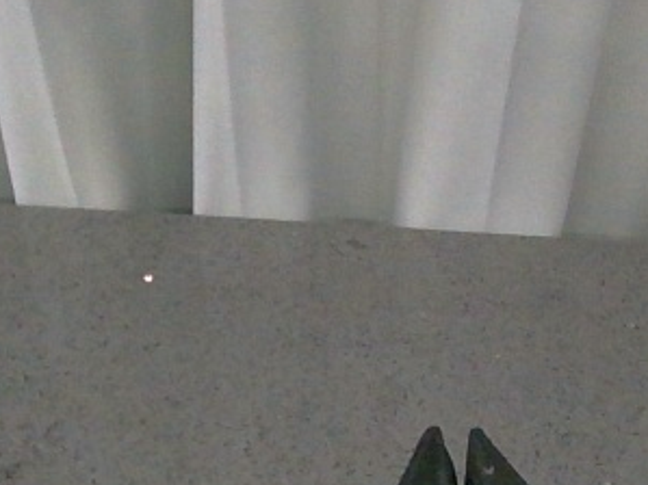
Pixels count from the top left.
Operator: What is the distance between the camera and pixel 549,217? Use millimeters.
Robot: Approximately 622 millimeters.
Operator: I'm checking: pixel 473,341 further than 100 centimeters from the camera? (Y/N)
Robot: N
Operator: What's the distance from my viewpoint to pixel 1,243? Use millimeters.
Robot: About 615 millimeters from the camera.
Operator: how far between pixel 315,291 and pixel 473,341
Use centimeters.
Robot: approx 11.0 centimeters
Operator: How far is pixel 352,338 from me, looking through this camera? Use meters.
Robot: The depth is 0.524 meters.
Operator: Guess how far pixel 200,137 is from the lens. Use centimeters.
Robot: 60.3 centimeters.
